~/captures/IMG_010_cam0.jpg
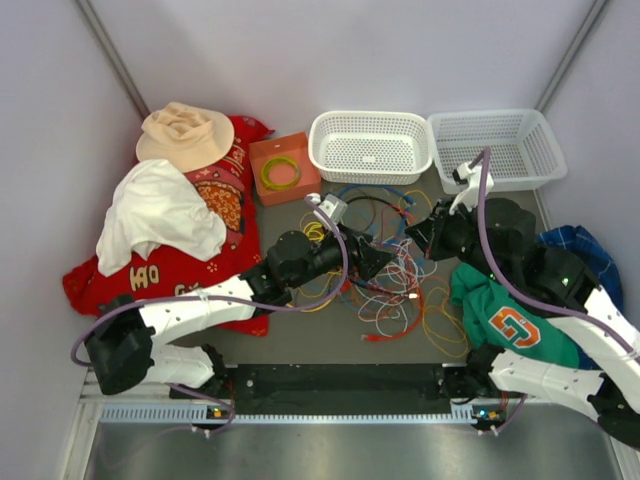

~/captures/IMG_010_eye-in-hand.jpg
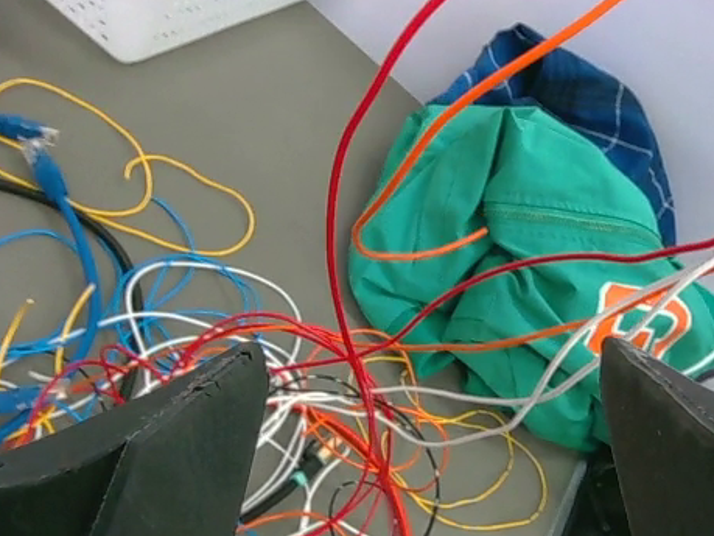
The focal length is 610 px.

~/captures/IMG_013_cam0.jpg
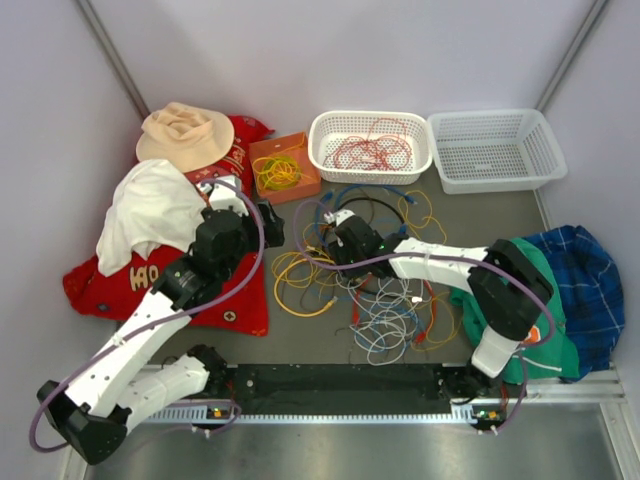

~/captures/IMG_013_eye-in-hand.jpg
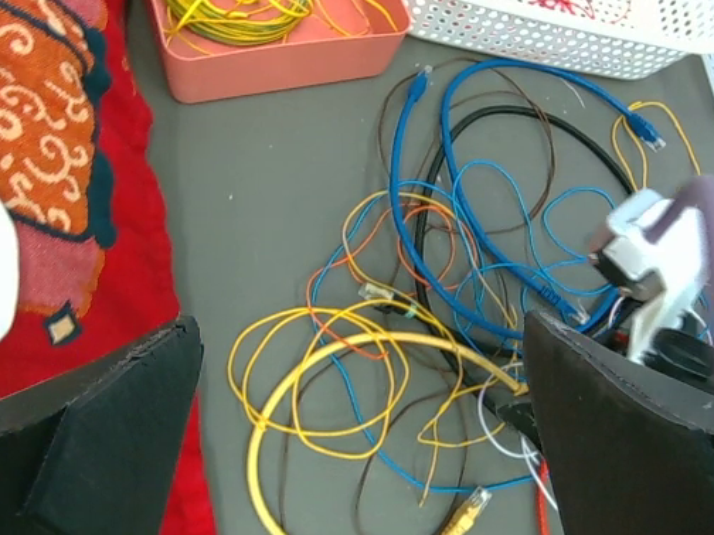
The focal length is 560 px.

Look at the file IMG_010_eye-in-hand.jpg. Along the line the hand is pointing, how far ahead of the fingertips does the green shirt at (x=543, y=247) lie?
About 22.0 centimeters
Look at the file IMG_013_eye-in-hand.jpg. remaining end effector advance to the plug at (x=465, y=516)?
About 2.4 centimeters
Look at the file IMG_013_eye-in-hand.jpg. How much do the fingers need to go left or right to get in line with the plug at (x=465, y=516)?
Right: 7.3 centimeters
